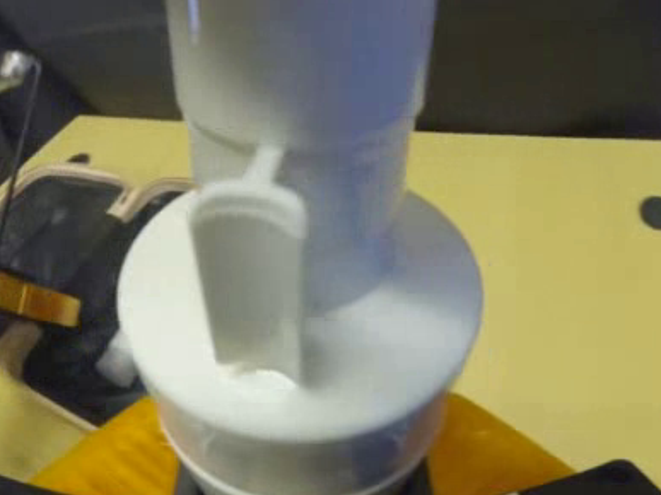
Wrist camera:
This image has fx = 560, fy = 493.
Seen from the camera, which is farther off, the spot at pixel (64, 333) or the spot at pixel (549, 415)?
the spot at pixel (64, 333)

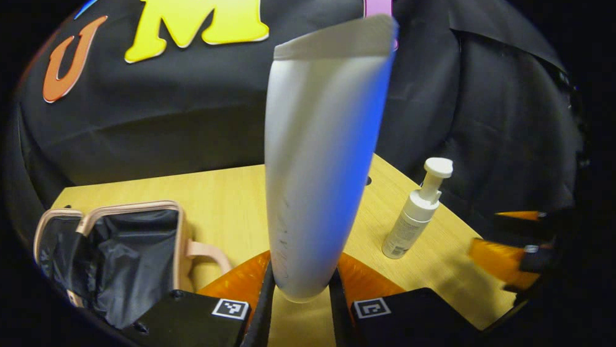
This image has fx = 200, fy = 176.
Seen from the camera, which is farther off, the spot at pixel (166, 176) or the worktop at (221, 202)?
the spot at pixel (166, 176)

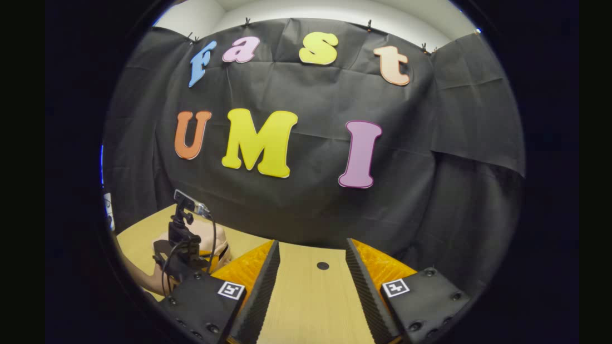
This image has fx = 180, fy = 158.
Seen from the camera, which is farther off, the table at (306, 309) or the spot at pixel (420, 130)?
the spot at pixel (420, 130)

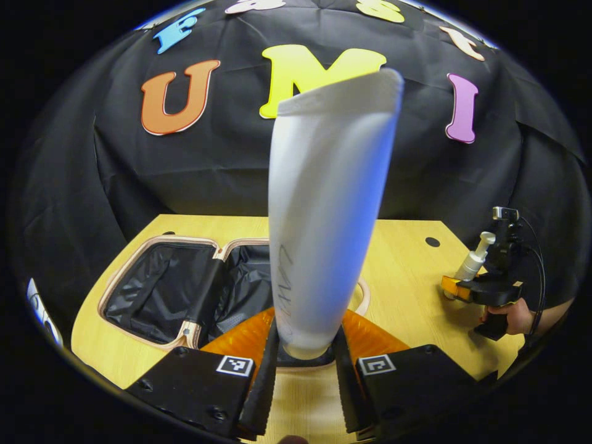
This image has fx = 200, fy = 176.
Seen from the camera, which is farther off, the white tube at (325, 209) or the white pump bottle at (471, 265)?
the white pump bottle

